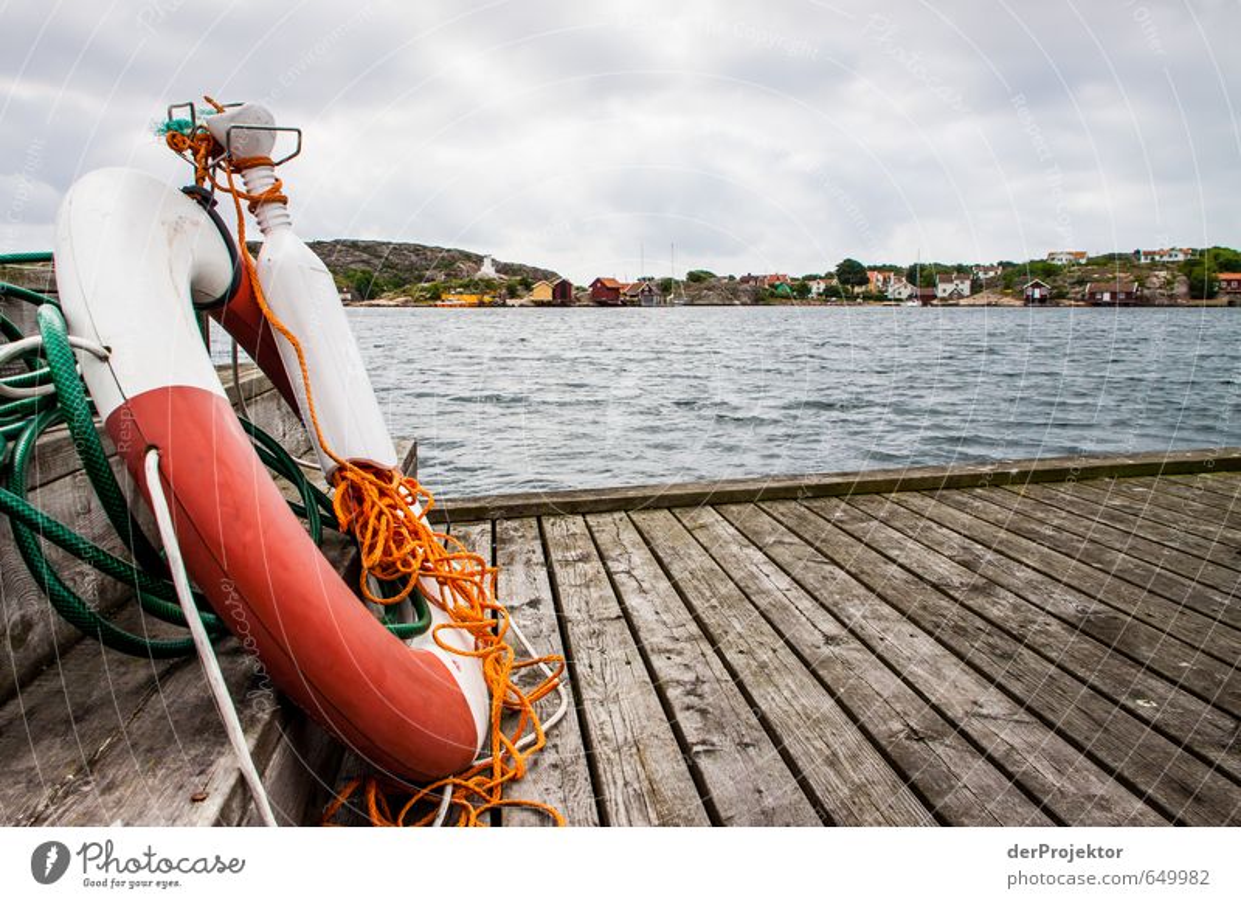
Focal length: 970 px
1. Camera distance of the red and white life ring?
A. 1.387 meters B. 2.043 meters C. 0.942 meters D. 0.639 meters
C. 0.942 meters
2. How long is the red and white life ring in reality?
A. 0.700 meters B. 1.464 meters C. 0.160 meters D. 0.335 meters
A. 0.700 meters
